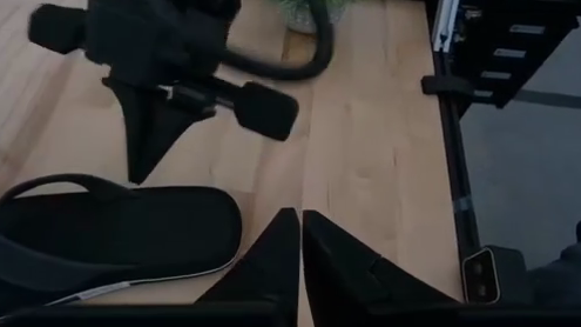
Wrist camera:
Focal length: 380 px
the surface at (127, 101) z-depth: 250 millimeters
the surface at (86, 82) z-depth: 455 millimeters
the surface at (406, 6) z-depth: 586 millimeters
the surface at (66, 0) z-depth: 548 millimeters
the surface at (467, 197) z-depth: 403 millimeters
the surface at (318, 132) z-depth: 436 millimeters
